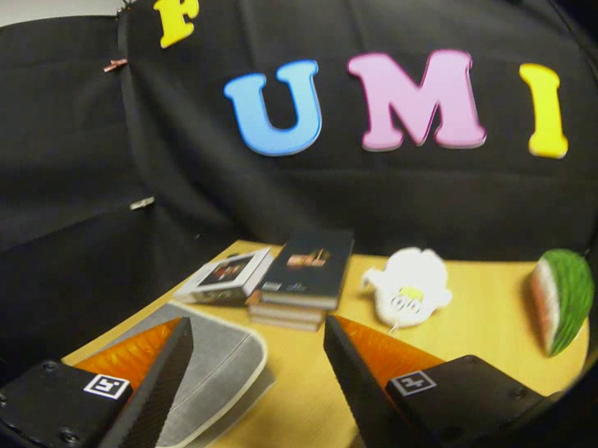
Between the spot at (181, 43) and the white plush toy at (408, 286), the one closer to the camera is the white plush toy at (408, 286).
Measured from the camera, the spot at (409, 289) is 0.49 m away.
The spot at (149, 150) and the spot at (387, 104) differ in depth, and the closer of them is the spot at (387, 104).
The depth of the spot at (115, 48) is 0.82 m.
